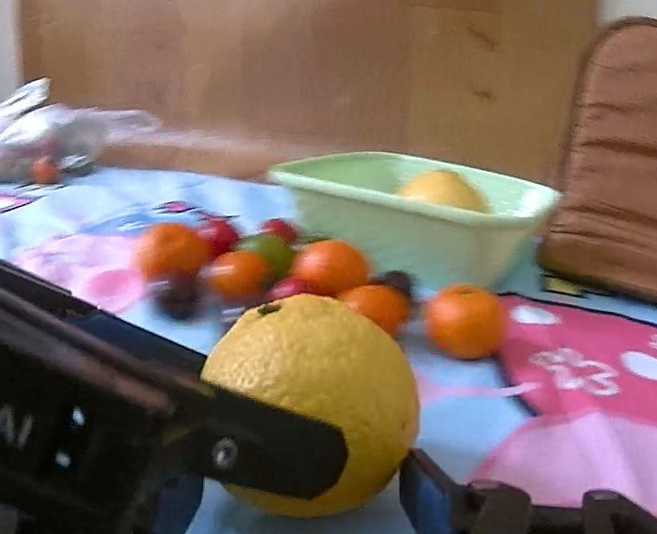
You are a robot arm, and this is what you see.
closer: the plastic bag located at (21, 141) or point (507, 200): point (507, 200)
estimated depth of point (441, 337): 0.240m
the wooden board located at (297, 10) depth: 0.517m
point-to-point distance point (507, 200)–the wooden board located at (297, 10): 0.289m
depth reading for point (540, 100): 0.470m
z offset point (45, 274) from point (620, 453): 0.123m
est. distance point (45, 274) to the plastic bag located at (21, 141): 0.321m
